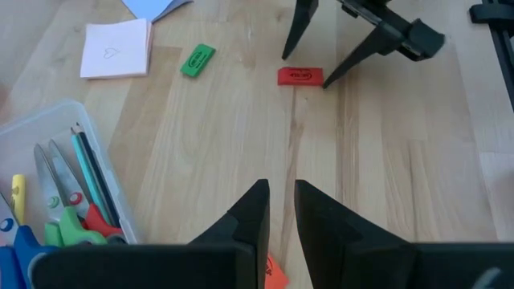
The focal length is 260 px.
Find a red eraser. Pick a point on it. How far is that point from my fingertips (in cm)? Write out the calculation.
Where the fingertips would meet: pixel (283, 192), depth ~ 11.0 cm
Red eraser: pixel (293, 75), depth ~ 29.2 cm
Forward = object depth - fingertip depth = 29.2 - 11.0 = 18.2 cm
Right of the fingertips ~ 2.9 cm
Down from the fingertips ~ -9.9 cm
Distance = sqrt(forward**2 + right**2 + down**2) = sqrt(18.2**2 + 2.9**2 + (-9.9)**2) = 20.9 cm
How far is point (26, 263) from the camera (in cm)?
19.2
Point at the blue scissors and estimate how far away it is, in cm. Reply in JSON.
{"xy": [24, 251], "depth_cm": 19.7}
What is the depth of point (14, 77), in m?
0.31
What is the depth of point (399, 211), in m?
0.24
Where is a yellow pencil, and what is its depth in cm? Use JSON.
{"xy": [18, 179], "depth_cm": 24.6}
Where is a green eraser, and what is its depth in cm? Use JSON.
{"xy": [197, 61], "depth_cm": 30.1}
